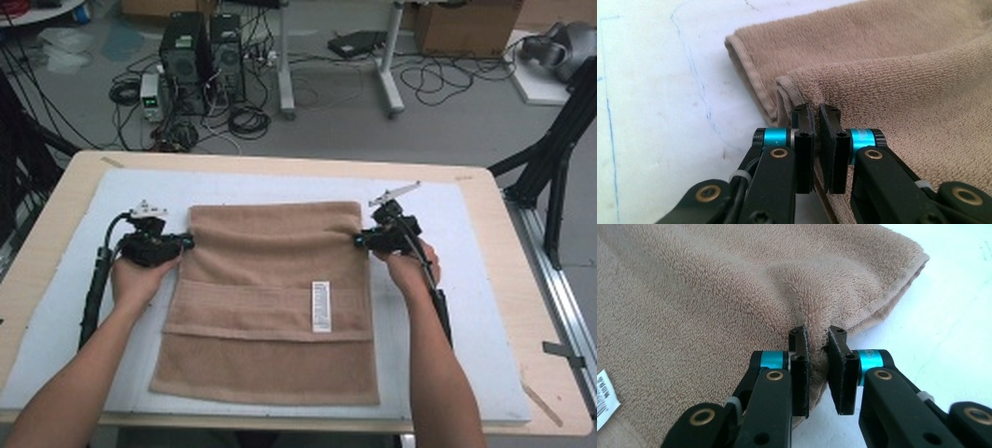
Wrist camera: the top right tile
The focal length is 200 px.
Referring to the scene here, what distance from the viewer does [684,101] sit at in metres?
0.133

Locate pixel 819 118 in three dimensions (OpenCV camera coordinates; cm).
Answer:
(1.2, 0.3, 9.5)

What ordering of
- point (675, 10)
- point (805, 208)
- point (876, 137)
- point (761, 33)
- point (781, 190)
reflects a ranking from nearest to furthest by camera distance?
point (781, 190), point (876, 137), point (805, 208), point (761, 33), point (675, 10)

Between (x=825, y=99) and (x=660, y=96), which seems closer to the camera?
(x=825, y=99)

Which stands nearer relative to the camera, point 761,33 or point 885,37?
point 761,33

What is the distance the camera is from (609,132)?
116 millimetres

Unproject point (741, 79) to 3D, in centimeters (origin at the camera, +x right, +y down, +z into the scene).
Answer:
(-3.8, -2.4, 14.7)

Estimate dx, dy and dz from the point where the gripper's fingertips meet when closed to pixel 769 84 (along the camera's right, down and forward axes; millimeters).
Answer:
(-26, -25, 18)

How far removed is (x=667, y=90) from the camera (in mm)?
136

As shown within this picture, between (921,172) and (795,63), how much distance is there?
0.344 feet

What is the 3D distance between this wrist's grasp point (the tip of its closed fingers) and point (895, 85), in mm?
54

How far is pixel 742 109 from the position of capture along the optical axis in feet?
0.447

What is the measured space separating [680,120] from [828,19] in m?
0.141

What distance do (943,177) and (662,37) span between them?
0.215 m

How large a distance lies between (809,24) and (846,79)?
0.086 m

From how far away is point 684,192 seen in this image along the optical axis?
10.5 cm

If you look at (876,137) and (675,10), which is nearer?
(876,137)

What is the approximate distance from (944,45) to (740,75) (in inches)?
7.94

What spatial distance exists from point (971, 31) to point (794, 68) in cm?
21.3

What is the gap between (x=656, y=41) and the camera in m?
0.159

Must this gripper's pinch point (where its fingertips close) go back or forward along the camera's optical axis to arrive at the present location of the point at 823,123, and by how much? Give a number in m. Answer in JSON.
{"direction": "back", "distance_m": 0.026}

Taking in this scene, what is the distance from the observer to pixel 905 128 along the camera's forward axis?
13.0 cm

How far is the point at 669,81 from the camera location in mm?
140

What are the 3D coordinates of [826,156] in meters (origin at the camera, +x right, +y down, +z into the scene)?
(0.013, 0.018, 0.084)

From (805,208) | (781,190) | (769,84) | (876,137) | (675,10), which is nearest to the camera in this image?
(781,190)

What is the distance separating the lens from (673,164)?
111 mm

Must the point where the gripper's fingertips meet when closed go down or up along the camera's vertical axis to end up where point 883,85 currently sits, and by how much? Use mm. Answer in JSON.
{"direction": "up", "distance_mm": 22}
